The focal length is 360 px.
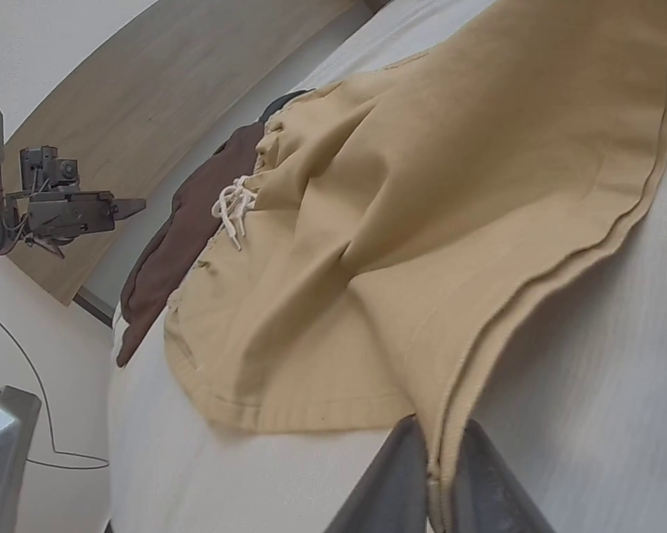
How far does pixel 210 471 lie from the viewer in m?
0.198

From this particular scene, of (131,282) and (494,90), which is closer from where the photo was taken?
(494,90)

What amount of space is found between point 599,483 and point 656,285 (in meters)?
0.059

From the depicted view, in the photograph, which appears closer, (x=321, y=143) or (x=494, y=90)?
(x=494, y=90)

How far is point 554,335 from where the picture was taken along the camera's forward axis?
3.78 inches

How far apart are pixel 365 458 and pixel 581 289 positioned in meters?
0.099

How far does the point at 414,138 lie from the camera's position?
13.9cm

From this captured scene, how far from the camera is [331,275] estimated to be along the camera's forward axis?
18.3 cm

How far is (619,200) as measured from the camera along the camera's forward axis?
92 mm

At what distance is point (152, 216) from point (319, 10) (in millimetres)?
850

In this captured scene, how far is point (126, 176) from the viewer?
907mm

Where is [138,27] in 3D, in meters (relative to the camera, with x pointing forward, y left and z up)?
(0.859, 0.588, 0.634)

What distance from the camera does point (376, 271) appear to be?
16.4 centimetres

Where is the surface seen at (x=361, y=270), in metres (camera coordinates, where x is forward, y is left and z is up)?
(0.173, -0.013, -0.002)

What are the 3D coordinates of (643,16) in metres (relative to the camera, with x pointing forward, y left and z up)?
(0.078, -0.108, 0.092)

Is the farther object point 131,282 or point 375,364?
point 131,282

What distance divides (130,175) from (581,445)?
107.1cm

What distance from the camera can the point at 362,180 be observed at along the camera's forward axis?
0.587 ft

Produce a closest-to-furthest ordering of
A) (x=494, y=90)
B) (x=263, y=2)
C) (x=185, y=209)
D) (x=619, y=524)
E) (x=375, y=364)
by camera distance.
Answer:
(x=619, y=524), (x=494, y=90), (x=375, y=364), (x=185, y=209), (x=263, y=2)

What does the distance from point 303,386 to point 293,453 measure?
3.1 cm

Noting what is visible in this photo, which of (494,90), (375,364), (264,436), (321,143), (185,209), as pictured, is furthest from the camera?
(185,209)

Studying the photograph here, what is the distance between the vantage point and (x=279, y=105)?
60.6cm

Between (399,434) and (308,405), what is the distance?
88 mm
